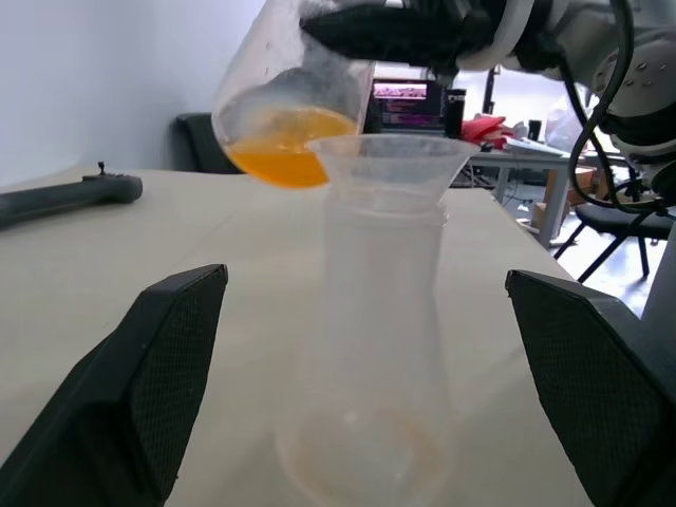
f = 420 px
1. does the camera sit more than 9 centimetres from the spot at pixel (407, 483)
yes
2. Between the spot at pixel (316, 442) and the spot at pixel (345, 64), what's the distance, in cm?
21.2 centimetres
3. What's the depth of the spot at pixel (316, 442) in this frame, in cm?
21.3 centimetres
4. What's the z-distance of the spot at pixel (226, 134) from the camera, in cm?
24.8 centimetres
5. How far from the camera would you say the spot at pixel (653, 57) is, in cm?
24.3 centimetres
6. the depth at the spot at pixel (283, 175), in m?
0.249 metres
